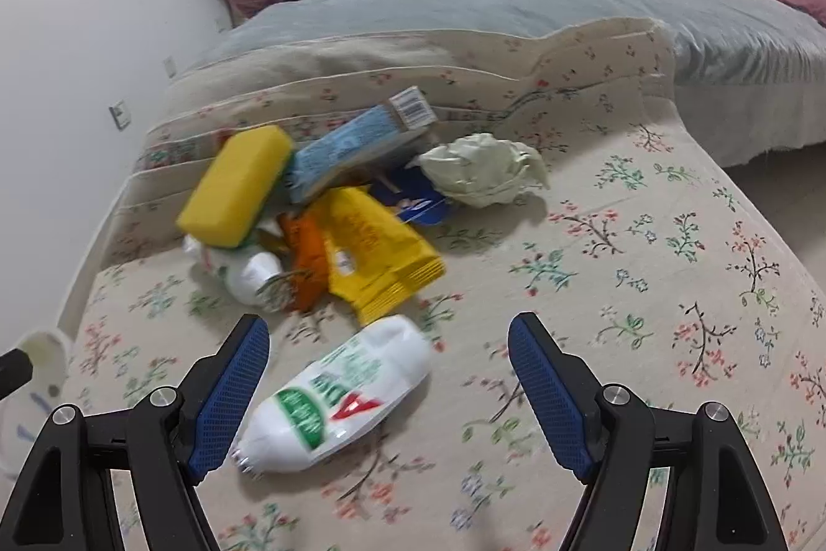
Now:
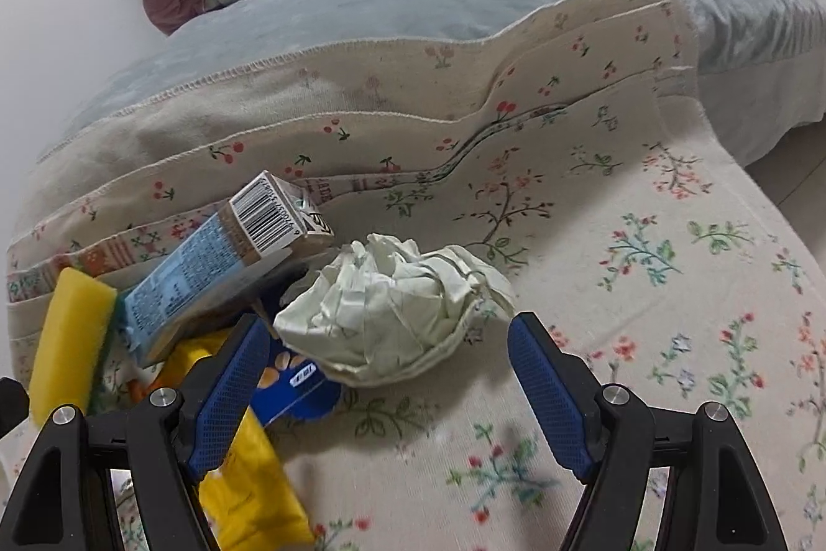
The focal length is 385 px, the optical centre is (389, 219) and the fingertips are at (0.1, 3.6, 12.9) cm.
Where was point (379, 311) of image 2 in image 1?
[485, 148]
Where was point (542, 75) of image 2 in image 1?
[565, 67]
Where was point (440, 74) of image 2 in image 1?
[511, 55]
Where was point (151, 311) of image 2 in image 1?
[323, 158]
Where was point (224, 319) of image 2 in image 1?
[365, 176]
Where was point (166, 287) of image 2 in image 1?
[339, 143]
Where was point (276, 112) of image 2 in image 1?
[414, 60]
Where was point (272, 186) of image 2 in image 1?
[419, 94]
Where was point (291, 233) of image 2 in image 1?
[429, 119]
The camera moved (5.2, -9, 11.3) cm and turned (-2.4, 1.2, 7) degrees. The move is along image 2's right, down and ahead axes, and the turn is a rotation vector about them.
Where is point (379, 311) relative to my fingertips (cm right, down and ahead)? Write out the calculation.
In image 1: (485, 148)
Lens distortion: small
Without the rotation = (485, 148) rotated by (2.4, -1.2, -7) degrees = (467, 121)
Shift in y = 121 − 311 = -190 px
Pixels from centre = 121 − 219 = -98 px
Depth = (focal length × move down − pixels from centre × move ahead) / shift = (385 × (-9) − (-98) × 11.3) / (-190) = (-3465 − (-1107.4)) / (-190) = -2357.6 / (-190) = 12.4 cm
Right of the camera = (x − centre x) × depth / focal length = (379 − 389) × 12.4 / 385 = -0.3 cm
Down from the camera = (y − centre y) × depth / focal length = (311 − 219) × 12.4 / 385 = 3.0 cm
Offset = (right, down, depth) − fingertips = (-0.3, 3.0, 12.4) − (0.1, 3.6, 12.9) = (-0.4, -0.6, -0.5) cm
Would the fingertips close on that exact spot? yes
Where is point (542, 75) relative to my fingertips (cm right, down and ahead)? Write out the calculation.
In image 1: (565, 67)
Lens distortion: too large to triangulate
Estimated depth ≈ 18.3 cm
Right of the camera ≈ 8.2 cm
Down from the camera ≈ -7.6 cm
Offset = (right, down, depth) − fingertips = (8.2, -7.6, 18.3) − (0.1, 3.6, 12.9) = (8.1, -11.2, 5.4) cm
Would the fingertips close on that exact spot? no
